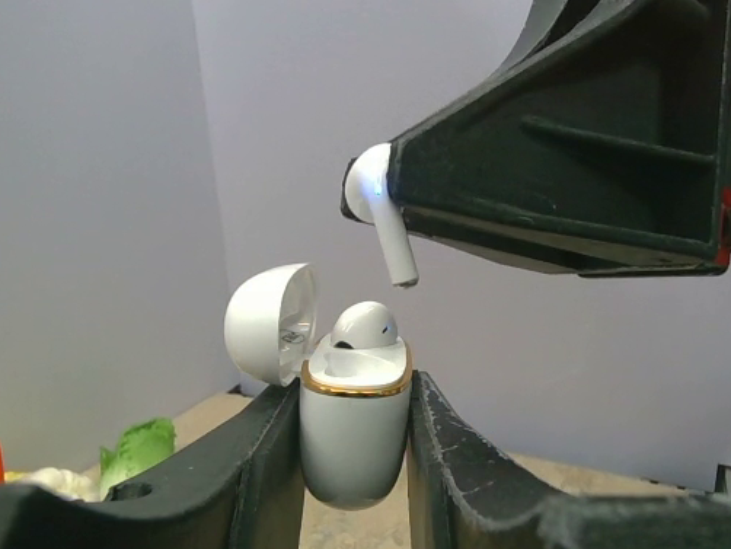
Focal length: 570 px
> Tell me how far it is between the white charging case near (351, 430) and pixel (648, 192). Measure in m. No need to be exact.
My estimate is 0.09 m.
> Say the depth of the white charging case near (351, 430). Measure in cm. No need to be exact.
Around 11 cm.
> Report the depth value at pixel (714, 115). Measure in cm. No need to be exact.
Pixel (714, 115) sits about 13 cm away.
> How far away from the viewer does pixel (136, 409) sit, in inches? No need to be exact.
Roughly 31 in from the viewpoint.
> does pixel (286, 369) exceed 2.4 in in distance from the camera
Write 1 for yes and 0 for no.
1
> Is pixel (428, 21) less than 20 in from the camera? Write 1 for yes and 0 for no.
0
